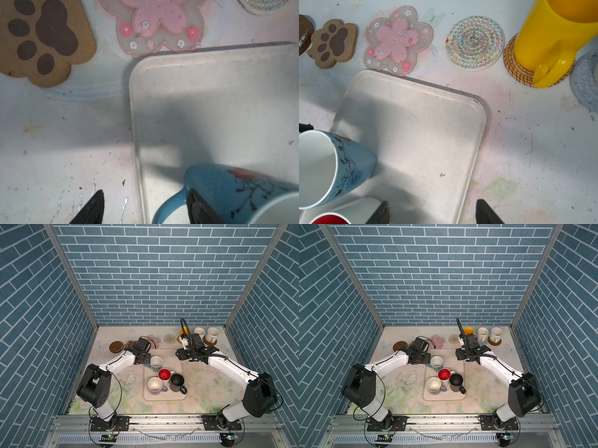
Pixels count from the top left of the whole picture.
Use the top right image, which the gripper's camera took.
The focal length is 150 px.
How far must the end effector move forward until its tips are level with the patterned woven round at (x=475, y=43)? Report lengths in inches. Close to 9.7 in.
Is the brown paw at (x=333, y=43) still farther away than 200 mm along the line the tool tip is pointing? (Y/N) Y
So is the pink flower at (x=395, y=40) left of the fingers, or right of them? Left.
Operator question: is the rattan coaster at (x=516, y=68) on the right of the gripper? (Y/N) Y
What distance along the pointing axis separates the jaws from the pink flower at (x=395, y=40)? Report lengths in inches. About 11.5 in, forward only.
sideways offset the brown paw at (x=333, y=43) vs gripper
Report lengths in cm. Close to 22.0 cm to the left.
